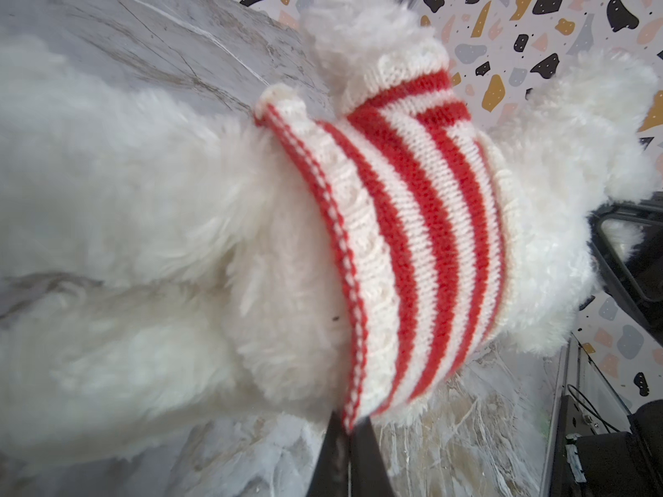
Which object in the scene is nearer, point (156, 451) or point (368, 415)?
point (368, 415)

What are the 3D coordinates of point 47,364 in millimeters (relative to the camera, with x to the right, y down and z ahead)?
(-70, 27, 72)

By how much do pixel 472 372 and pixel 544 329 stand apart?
0.171 m

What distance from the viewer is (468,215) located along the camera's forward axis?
86 millimetres

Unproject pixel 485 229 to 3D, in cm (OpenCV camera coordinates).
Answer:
(5.0, -0.6, 8.8)

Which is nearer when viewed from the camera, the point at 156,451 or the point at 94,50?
the point at 156,451

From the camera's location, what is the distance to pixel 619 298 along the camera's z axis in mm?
151

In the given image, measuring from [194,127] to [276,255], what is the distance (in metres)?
0.037

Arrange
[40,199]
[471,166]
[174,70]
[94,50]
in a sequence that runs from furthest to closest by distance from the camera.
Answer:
1. [174,70]
2. [94,50]
3. [471,166]
4. [40,199]

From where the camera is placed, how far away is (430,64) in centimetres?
9.4

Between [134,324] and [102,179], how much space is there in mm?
35

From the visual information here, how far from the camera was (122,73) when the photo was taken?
0.247 metres

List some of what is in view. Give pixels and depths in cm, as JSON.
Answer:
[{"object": "red-and-white striped sweater", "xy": [421, 223], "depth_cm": 7.7}]

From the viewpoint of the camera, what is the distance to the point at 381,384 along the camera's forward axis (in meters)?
0.074

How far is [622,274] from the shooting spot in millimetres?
146

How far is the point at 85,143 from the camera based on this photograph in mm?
66

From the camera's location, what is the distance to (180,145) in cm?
7.2

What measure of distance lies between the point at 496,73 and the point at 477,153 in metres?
0.633
